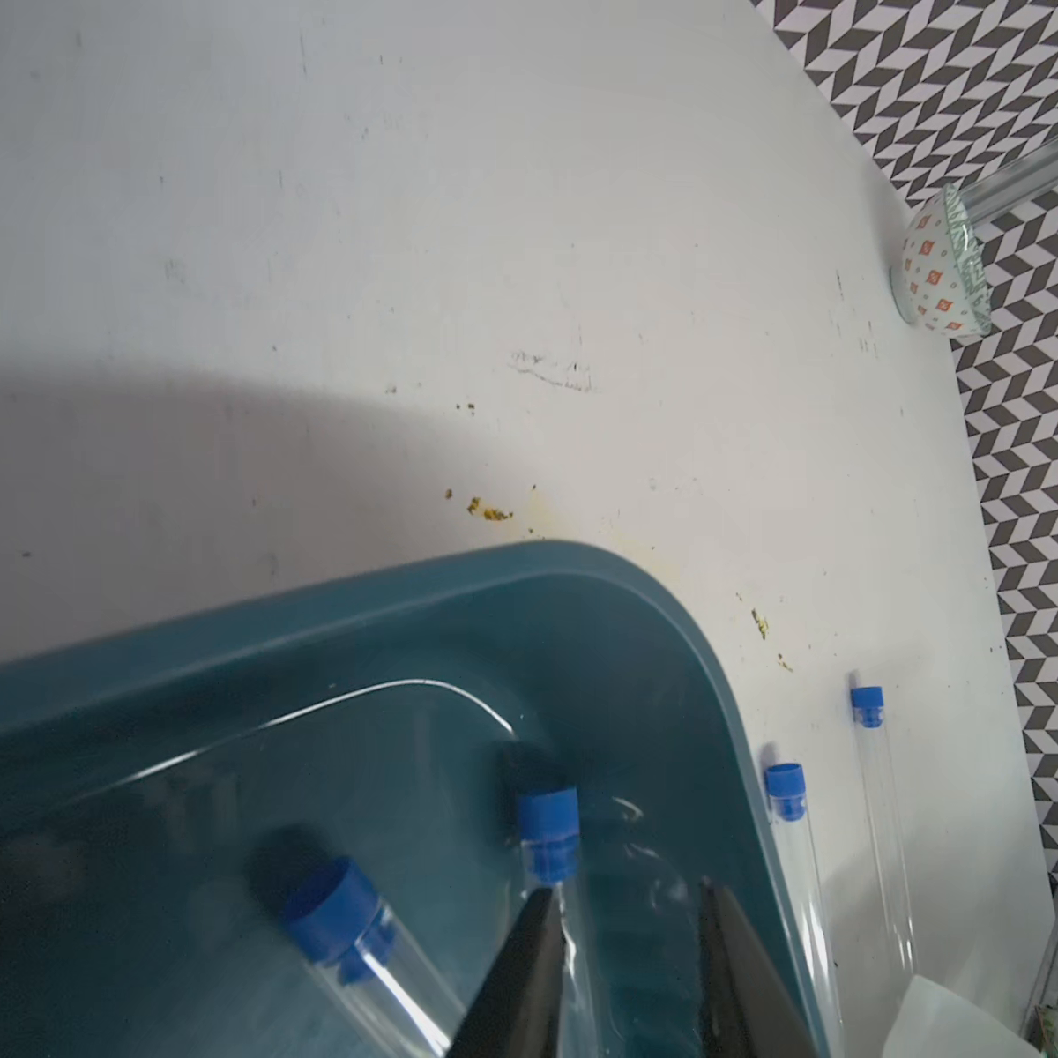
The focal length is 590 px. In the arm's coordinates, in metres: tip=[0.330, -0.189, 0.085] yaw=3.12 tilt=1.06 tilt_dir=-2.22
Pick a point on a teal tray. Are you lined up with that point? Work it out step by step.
Teal tray: pixel (20, 846)
Where the gripper would land, going straight down: (393, 851)
Offset right in the picture ~ -0.066 m
Offset up in the picture ~ 0.008 m
Picture right, in the arm's axes = (cos(yaw), sin(yaw)) = (cos(3.12), sin(3.12)) = (-1.000, 0.022)
Picture up, in the arm's axes = (-sin(yaw), cos(yaw)) = (-0.022, -1.000)
Move = offset right * picture right + offset up * picture up = -0.066 * (-1.000, 0.022) + 0.008 * (-0.022, -1.000) = (0.066, -0.009) m
Target = tip + move = (0.330, -0.189) + (0.066, -0.009) = (0.396, -0.198) m
Distance to move = sqrt(0.066**2 + (-0.009)**2) = 0.067 m
Lined up (within 0.02 m)? 0.067 >= 0.02, so no
